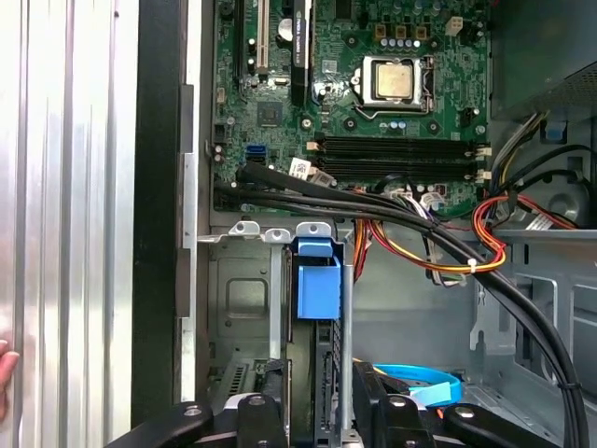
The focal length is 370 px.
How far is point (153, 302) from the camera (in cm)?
16.3
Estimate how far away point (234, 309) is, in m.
0.33
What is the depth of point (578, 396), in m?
0.21
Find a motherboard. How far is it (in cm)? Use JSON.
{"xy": [340, 93], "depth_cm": 32.6}
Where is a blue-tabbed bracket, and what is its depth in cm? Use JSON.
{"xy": [320, 285], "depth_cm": 18.3}
